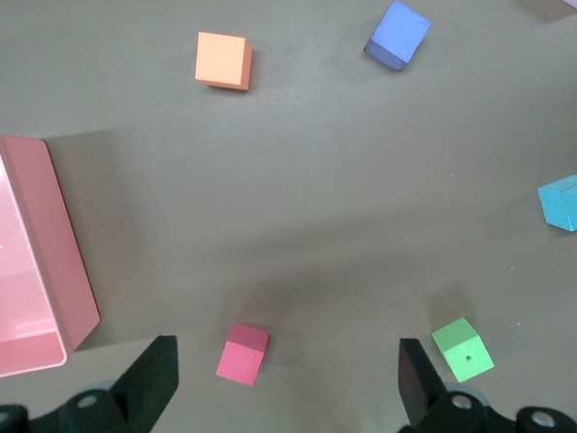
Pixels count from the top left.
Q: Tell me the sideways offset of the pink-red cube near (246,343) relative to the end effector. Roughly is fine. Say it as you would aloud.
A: left nine centimetres
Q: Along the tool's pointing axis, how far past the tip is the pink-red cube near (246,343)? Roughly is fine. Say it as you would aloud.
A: thirty-nine centimetres
